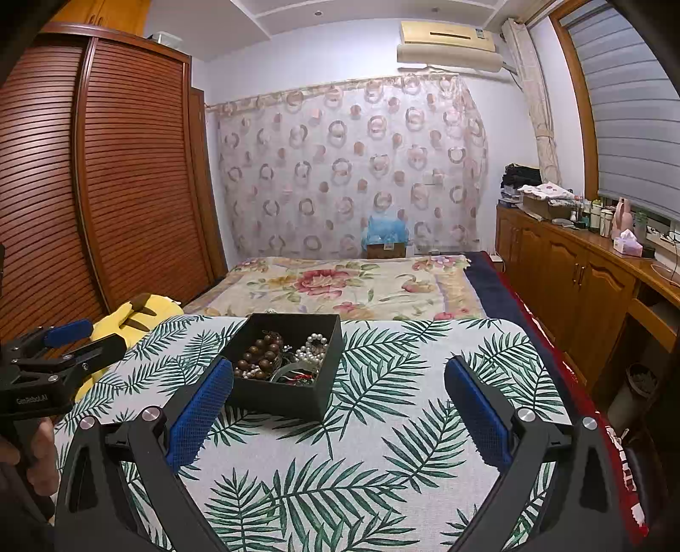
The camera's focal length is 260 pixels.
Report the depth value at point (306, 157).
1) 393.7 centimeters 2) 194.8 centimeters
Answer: 2)
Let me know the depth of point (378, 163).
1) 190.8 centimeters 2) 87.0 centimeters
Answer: 1)
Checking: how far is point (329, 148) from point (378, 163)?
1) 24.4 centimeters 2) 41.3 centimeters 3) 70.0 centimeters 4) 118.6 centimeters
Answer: 2)
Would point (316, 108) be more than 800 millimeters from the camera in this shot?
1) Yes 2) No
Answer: 1)
